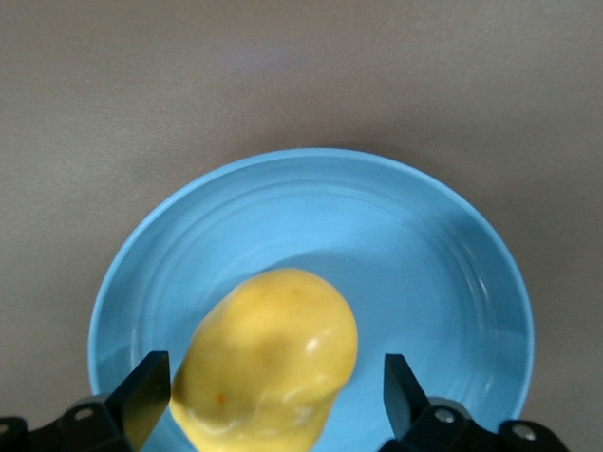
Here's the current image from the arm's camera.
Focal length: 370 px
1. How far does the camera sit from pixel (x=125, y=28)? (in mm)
160
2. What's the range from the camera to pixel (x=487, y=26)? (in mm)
164
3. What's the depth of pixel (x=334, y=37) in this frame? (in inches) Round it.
6
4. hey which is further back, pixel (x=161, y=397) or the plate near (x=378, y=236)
plate near (x=378, y=236)
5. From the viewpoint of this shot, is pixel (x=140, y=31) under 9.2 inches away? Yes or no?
yes
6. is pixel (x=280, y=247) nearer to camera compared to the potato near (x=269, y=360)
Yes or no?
no
